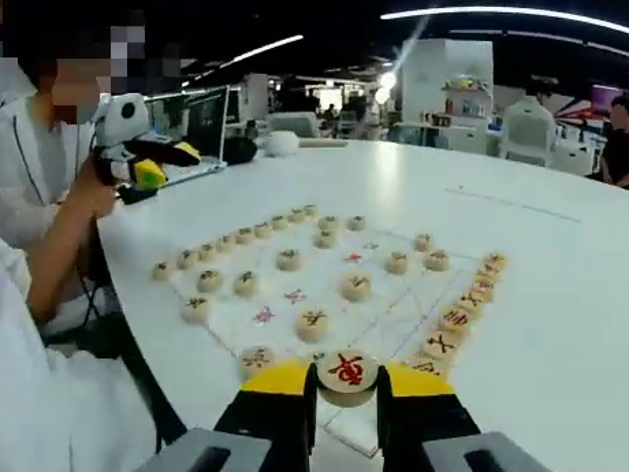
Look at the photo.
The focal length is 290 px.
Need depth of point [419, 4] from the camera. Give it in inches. 117.3 inches
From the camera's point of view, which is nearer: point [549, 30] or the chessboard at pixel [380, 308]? the chessboard at pixel [380, 308]
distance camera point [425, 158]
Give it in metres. 0.860 metres
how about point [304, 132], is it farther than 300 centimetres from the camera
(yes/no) no
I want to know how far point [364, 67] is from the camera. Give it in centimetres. 470.6 centimetres
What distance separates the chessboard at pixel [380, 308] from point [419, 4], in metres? 4.567 metres
